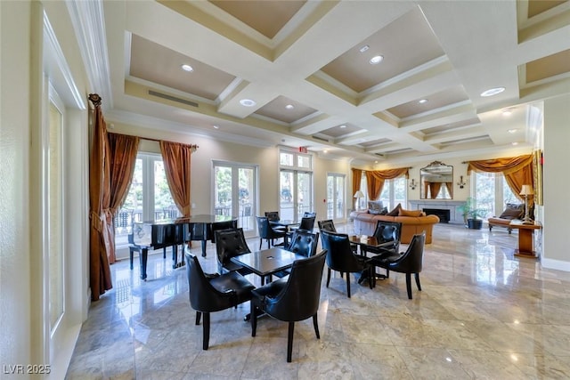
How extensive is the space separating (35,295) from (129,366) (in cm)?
120

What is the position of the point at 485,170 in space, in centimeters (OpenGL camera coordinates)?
(746, 73, -839)

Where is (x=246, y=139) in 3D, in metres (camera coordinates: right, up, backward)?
(-1.12, 1.47, -6.54)

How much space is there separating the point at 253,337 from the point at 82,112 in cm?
304

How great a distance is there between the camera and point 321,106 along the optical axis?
451 centimetres

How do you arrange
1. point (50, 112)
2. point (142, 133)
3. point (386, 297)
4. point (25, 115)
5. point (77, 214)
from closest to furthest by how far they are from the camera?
1. point (25, 115)
2. point (50, 112)
3. point (77, 214)
4. point (386, 297)
5. point (142, 133)

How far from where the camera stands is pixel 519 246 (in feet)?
16.4

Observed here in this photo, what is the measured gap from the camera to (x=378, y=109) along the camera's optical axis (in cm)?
467

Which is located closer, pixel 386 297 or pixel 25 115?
pixel 25 115

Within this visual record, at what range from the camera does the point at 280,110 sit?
17.5 ft

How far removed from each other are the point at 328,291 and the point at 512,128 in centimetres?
671

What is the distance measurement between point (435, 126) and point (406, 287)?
16.4 feet

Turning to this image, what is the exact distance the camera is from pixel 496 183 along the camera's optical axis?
27.6 feet

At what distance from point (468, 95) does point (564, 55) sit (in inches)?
44.0

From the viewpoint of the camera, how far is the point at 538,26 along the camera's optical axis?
2590 mm

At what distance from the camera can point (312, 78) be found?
3615 mm

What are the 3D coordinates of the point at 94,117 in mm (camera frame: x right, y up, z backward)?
(-2468, 948, -2934)

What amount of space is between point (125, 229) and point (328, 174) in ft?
23.3

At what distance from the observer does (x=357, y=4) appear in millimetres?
2096

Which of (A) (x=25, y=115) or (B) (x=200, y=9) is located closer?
(A) (x=25, y=115)

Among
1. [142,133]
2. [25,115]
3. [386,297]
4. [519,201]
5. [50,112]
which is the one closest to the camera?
[25,115]

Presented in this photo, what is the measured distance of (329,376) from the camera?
5.78 feet
